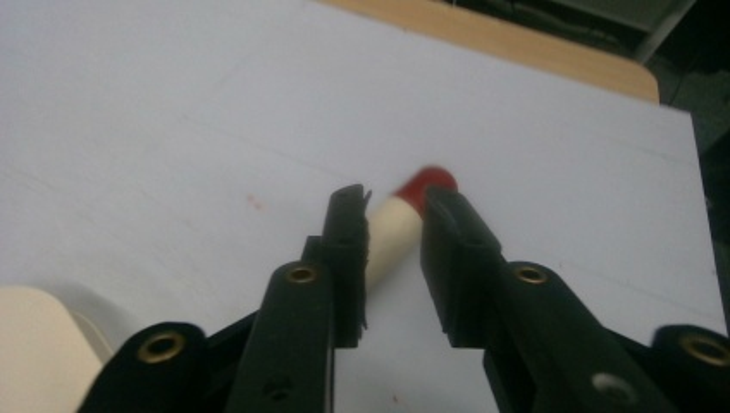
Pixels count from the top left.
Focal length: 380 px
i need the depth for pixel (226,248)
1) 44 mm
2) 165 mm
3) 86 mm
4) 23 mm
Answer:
2) 165 mm
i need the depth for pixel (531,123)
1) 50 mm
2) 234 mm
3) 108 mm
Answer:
2) 234 mm
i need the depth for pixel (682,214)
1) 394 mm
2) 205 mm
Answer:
2) 205 mm
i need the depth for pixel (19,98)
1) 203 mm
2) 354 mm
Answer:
1) 203 mm
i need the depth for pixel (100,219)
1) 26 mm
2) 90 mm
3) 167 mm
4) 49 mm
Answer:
3) 167 mm
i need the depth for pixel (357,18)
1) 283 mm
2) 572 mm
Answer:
1) 283 mm
